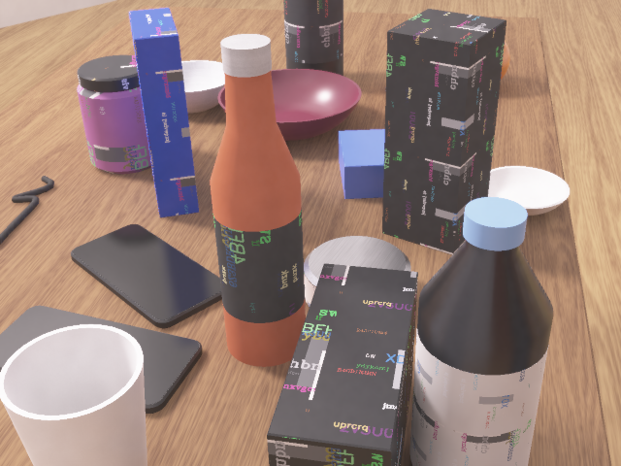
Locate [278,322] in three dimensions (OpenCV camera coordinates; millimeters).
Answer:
(-22, 63, 547)

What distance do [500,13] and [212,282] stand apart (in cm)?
368.2

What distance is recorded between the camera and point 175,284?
0.641 metres

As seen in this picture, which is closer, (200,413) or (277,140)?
(277,140)

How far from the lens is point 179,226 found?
736 mm

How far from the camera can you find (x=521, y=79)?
1.039 metres

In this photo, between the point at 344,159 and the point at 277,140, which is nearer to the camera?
the point at 277,140

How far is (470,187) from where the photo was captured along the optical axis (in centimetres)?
67.0

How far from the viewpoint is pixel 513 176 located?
77.8 centimetres

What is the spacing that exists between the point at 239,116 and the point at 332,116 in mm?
376

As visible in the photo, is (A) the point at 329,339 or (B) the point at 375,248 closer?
(A) the point at 329,339

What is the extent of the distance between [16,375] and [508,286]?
26.3 cm

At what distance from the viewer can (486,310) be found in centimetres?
38.1

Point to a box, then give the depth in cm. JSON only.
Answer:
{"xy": [439, 123], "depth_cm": 62.9}

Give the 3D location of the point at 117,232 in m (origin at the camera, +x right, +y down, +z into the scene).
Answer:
(-0.177, 0.000, 0.714)

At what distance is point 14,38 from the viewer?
3.824m

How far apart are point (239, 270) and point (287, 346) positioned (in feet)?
0.246

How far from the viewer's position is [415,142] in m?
0.649
